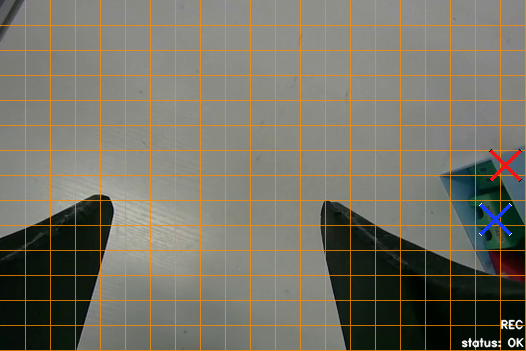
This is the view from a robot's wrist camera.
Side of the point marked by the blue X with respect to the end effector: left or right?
right

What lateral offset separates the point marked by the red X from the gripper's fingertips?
right 0.273 metres

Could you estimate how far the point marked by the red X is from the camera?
0.371 metres

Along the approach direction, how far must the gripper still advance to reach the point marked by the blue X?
0.130 metres

